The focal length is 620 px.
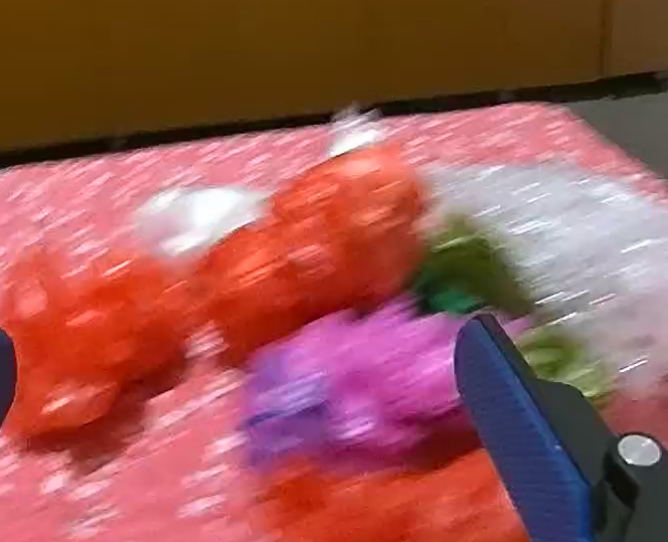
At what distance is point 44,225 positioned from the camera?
1.396 feet

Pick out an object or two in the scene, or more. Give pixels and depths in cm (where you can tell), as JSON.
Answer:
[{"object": "purple wrapper", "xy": [350, 389], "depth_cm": 23.2}, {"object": "clear plastic bag", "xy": [593, 267]}]

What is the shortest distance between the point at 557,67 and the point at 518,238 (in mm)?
1807

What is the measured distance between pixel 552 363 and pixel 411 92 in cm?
164.9

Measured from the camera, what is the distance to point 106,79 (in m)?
1.564

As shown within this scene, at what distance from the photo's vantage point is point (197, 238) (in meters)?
0.336

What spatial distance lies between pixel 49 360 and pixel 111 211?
8.84 inches

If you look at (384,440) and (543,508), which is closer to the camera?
(543,508)

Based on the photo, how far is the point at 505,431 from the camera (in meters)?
0.099

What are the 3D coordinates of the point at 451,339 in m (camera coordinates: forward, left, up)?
(0.243, -0.047, -0.028)

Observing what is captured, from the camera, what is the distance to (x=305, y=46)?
1.631m

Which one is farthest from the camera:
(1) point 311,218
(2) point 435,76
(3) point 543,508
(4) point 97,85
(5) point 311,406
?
(2) point 435,76

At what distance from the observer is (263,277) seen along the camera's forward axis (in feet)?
0.875

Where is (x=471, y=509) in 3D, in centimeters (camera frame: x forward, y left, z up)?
(17.1, -4.2, -7.1)

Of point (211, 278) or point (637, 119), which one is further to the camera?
point (637, 119)

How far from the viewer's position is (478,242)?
28.5 centimetres

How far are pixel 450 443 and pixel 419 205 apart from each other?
0.103m

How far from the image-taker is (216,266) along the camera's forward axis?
27.8 cm
